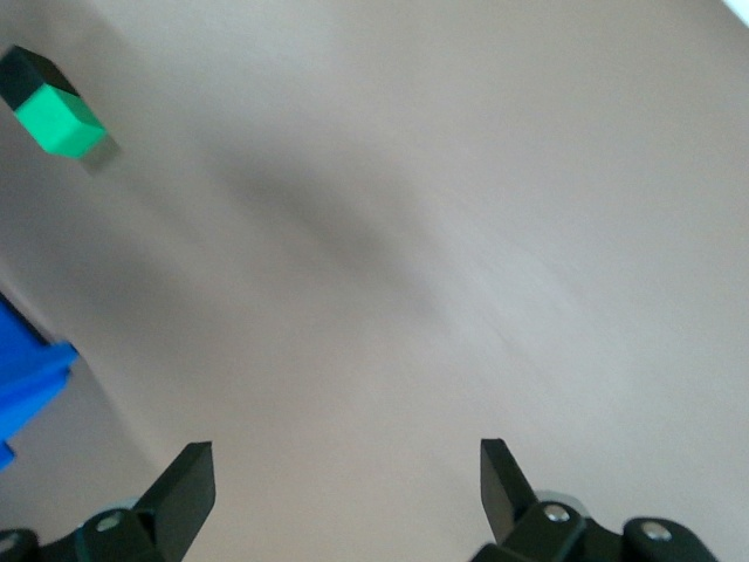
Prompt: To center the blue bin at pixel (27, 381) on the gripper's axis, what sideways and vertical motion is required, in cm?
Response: The alignment correction needed for the blue bin at pixel (27, 381) in the gripper's frame is 25.0 cm to the left and 3.4 cm down.

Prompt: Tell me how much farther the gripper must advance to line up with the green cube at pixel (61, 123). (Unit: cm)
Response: 18.8 cm more.

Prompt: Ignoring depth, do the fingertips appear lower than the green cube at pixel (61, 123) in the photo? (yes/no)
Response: Yes.

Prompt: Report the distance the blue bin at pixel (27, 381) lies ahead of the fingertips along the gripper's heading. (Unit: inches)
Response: The blue bin at pixel (27, 381) is 6.8 in ahead.

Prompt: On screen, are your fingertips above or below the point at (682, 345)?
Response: The fingertips appear below the point at (682, 345) in the picture.

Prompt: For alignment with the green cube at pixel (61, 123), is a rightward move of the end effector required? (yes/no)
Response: No.

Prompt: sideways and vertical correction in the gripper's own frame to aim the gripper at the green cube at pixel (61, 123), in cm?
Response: To center the green cube at pixel (61, 123) on the tool axis, the gripper moves 22.0 cm to the left and 15.7 cm up.

